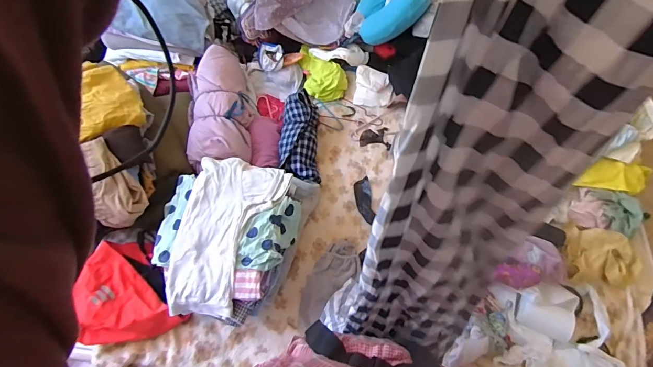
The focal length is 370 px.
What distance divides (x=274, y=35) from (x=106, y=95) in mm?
595

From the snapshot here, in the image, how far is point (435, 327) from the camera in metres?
0.532

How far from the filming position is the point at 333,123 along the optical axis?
1.183m

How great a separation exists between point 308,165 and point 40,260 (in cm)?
91.6

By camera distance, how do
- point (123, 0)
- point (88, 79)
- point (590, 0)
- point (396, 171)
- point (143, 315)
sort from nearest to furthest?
1. point (590, 0)
2. point (396, 171)
3. point (143, 315)
4. point (88, 79)
5. point (123, 0)

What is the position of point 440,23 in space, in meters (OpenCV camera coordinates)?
(0.060, -0.084, 0.194)

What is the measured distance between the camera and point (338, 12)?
1.346 meters

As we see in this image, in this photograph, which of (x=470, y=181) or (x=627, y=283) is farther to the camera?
(x=627, y=283)

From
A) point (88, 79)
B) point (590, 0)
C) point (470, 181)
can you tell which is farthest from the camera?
point (88, 79)

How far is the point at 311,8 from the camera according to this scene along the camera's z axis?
4.247ft

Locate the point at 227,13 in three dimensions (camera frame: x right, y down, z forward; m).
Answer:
(-0.378, -0.646, 1.399)

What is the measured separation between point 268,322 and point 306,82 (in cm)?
77.0

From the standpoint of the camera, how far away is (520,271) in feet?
2.660

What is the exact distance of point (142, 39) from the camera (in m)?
1.152

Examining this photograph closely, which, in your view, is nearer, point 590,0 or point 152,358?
point 590,0

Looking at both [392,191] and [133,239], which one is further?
[133,239]

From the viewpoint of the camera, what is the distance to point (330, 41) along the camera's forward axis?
4.285 feet

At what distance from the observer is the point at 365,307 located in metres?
0.468

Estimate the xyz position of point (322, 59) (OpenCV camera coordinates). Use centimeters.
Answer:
(-1.5, -42.1, 124.9)

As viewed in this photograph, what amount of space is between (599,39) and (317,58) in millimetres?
1129

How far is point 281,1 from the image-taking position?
1.223 metres

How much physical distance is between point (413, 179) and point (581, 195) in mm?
909

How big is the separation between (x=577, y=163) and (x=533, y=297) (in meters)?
0.678
